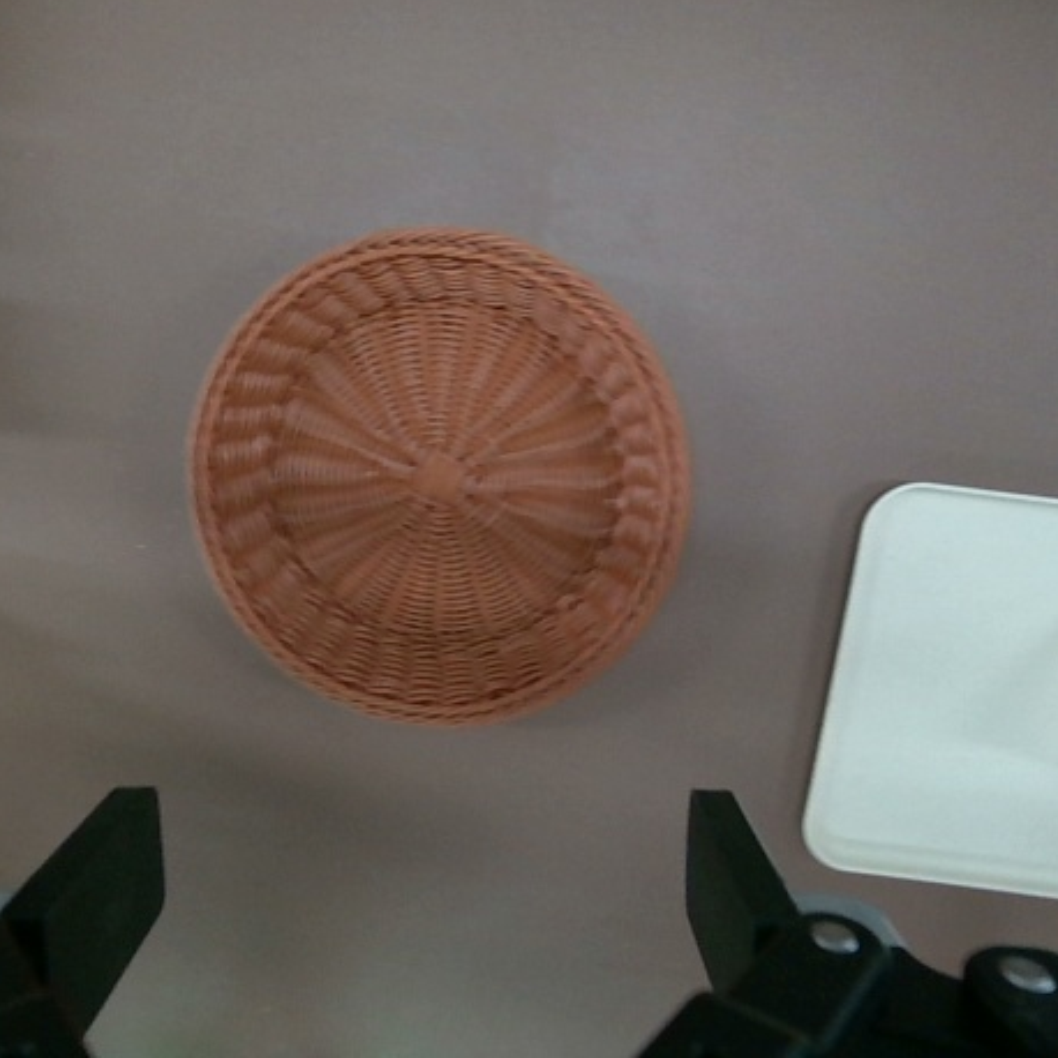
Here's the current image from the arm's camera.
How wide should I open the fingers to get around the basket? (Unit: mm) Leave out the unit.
289
